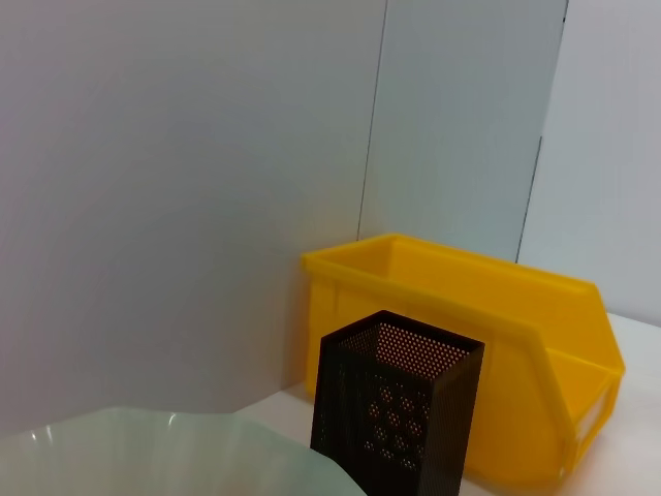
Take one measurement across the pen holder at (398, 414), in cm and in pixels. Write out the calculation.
Actual size ≈ 9.4 cm
Opposite edges: (317, 393), (471, 419)
Size in pixels = sqrt((471 - 317)^2 + (419 - 393)^2) = 156 px
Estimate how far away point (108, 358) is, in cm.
37.7
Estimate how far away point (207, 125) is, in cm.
39.1
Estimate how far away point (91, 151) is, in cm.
33.4
